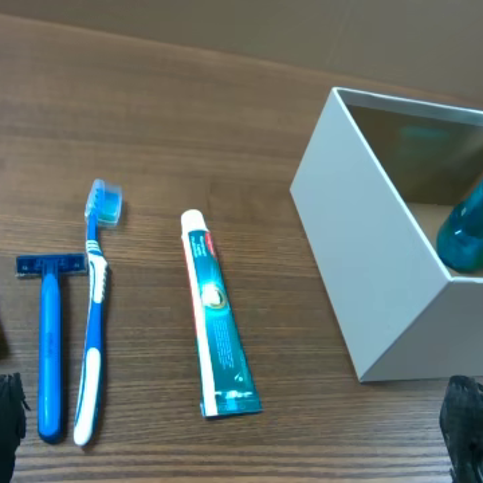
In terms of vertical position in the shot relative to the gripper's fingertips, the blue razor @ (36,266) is further up.
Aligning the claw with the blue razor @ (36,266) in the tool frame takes 122 mm to the left and 59 mm down.
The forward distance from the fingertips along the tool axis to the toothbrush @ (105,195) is 234 mm.
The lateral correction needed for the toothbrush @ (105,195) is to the left.
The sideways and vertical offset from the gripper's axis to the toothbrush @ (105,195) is 97 mm to the left and 38 mm down.
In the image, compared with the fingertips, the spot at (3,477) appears lower.
